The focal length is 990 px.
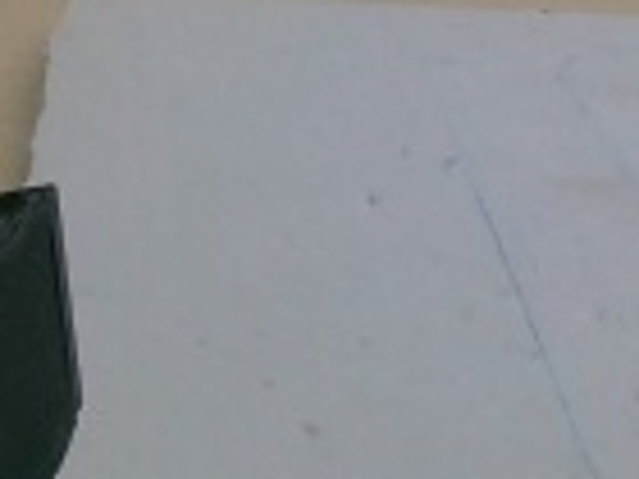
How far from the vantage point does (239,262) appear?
27.4 centimetres

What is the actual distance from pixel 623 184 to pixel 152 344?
162mm

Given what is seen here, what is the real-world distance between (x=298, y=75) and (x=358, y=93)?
0.023 m

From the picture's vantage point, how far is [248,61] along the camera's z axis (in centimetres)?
36.2

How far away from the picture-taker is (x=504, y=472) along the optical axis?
222 millimetres

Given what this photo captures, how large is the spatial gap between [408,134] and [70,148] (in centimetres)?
10.8

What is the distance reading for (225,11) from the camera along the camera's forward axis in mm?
393

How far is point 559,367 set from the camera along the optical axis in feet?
0.816

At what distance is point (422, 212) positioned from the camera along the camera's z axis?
29.7cm

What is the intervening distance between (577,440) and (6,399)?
17.4 centimetres

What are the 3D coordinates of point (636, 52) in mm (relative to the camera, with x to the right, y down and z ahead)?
(132, -78, 396)

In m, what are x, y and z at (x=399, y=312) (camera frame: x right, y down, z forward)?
(0.022, 0.019, 0.261)

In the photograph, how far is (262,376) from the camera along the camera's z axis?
0.791 feet

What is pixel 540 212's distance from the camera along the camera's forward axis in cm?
30.2

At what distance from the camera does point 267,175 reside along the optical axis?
0.307m

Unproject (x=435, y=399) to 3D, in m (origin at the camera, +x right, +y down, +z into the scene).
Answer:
(0.028, 0.038, 0.238)
